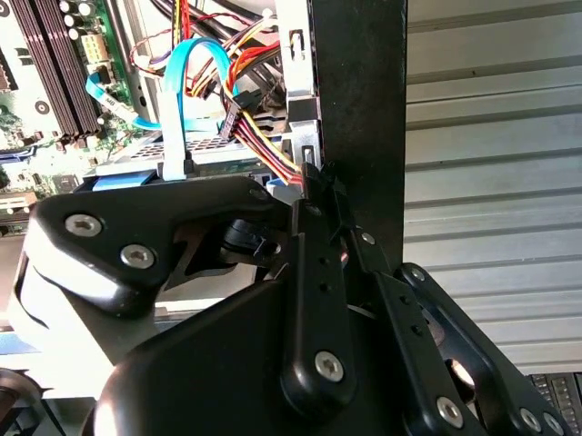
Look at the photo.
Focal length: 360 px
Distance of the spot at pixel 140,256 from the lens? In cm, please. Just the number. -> 7.2
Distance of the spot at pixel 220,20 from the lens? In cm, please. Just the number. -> 26.7
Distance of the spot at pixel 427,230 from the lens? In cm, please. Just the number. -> 37.5
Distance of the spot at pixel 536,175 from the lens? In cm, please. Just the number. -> 34.4
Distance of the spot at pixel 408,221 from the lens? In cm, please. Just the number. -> 37.0
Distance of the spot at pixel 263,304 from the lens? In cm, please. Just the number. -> 8.0
